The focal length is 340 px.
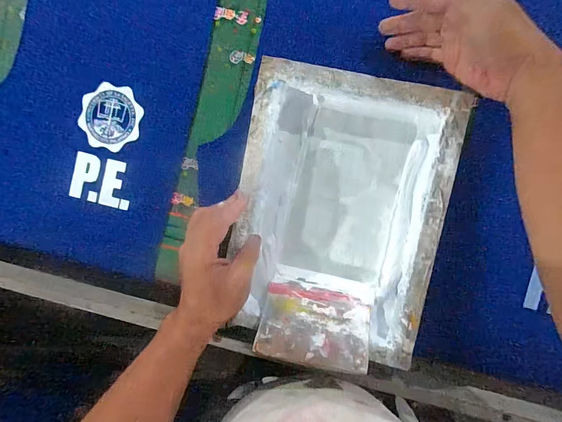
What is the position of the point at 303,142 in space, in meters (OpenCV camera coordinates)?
(0.030, -0.090, 0.443)

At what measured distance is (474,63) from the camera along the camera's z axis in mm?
363

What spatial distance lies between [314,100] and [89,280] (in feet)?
1.329

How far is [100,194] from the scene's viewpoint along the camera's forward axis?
48.0cm

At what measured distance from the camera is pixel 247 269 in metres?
0.388

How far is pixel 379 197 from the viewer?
0.435 m

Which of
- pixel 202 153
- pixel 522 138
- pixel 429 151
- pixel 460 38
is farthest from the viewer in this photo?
pixel 202 153

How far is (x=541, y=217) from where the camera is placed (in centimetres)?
31.1

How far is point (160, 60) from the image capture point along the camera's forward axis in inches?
18.48

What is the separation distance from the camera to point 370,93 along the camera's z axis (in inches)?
15.34

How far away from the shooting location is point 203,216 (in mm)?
397

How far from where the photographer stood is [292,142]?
44.3 cm

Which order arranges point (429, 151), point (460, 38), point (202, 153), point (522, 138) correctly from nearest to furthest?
1. point (522, 138)
2. point (460, 38)
3. point (429, 151)
4. point (202, 153)

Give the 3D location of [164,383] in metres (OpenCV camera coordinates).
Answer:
(-0.122, 0.180, 0.360)

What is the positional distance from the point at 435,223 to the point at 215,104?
318mm

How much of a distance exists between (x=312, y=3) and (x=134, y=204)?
1.190ft

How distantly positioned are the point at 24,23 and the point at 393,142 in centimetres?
54.6

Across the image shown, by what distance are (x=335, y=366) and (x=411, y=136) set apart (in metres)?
0.288

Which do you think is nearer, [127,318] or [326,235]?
[326,235]

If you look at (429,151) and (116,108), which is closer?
(429,151)

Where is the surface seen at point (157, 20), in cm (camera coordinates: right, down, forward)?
(-17.1, -26.4, 47.0)

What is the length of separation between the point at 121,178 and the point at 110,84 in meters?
0.131

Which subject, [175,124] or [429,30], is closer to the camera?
[429,30]
